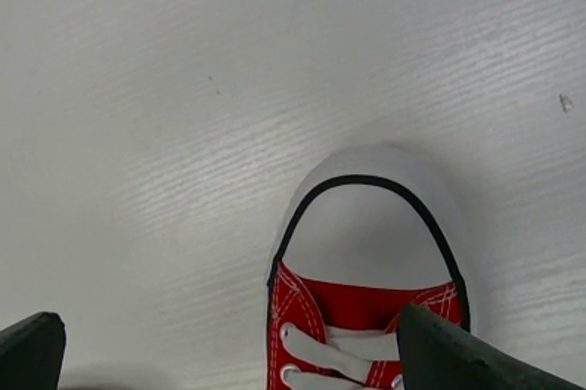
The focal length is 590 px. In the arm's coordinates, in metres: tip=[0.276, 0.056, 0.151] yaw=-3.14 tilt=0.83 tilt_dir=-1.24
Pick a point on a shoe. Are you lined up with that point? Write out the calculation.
Shoe: at (369, 241)
Spot straight below the gripper: (307, 274)
Gap right in the picture ≈ 0.024 m
Gap up in the picture ≈ 0.014 m
Picture right, in the arm's axes = (cos(yaw), sin(yaw)) = (cos(-3.14), sin(-3.14)) = (-1.000, -0.002)
Picture up, in the arm's axes = (-sin(yaw), cos(yaw)) = (0.002, -1.000)
Move = gap right · picture right + gap up · picture up = 0.024 · (-1.000, -0.002) + 0.014 · (0.002, -1.000) = (-0.024, -0.014) m
New position = tip + move = (0.276, 0.056) + (-0.024, -0.014) = (0.252, 0.042) m
Distance to move = √((-0.024)² + (-0.014)²) = 0.028 m
Lined up (within 0.02 m)? 0.028 ≥ 0.02, so no
